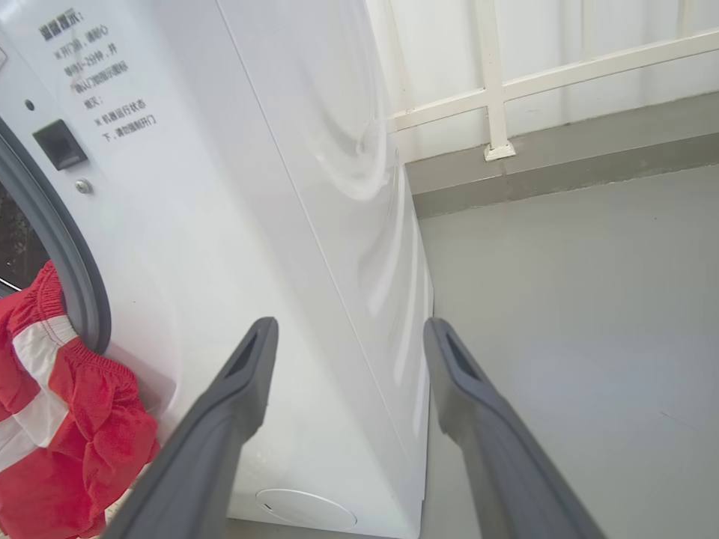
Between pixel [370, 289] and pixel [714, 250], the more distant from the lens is pixel [714, 250].
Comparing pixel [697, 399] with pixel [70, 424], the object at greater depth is pixel [697, 399].
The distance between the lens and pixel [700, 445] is 37.3 cm.
